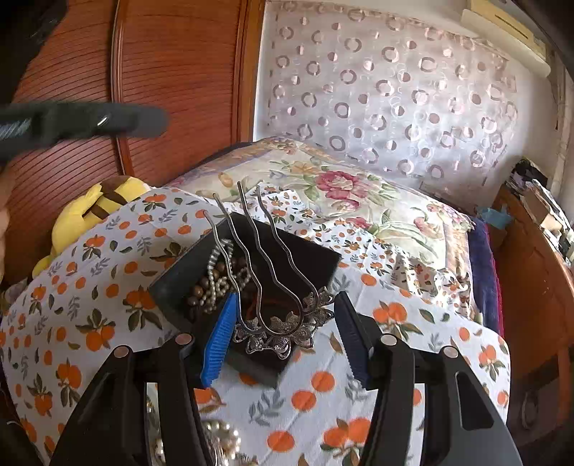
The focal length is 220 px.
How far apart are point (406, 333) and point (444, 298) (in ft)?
1.660

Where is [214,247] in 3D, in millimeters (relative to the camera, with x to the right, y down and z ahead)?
(-76, 6, 225)

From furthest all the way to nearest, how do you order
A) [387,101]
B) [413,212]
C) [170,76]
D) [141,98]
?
1. [387,101]
2. [413,212]
3. [170,76]
4. [141,98]

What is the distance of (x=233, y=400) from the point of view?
0.146 meters

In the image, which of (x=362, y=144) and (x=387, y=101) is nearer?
(x=387, y=101)

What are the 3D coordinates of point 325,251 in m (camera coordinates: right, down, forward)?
(0.037, 0.009, 0.208)

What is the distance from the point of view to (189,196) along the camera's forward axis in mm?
359

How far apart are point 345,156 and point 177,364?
2100mm

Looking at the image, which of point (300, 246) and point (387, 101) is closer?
point (300, 246)

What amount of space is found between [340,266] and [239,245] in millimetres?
125

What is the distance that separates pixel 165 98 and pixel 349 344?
1033 mm

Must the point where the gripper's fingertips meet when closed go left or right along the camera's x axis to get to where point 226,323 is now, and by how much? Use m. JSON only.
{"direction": "left", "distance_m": 0.030}

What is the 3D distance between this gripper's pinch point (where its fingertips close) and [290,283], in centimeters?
9.8

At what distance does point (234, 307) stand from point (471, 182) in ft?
7.041

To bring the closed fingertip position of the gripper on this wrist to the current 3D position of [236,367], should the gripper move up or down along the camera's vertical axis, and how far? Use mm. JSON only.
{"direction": "down", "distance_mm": 66}

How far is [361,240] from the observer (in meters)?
0.728

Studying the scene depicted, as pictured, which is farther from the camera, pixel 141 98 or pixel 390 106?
pixel 390 106

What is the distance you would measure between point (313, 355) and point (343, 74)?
202.5 centimetres

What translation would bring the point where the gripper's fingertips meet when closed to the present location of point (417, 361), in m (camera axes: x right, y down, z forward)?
(0.048, 0.009, -0.066)

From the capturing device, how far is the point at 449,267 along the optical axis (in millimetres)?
672

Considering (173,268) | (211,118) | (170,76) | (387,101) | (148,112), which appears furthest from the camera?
(387,101)

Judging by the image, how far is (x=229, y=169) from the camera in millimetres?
910

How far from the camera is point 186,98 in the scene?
2.562 ft

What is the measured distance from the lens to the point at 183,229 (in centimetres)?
29.6

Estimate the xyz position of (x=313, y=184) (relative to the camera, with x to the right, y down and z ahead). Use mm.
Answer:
(125, -267, 996)

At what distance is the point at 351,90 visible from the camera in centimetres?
149.2

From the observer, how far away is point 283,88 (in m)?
1.733
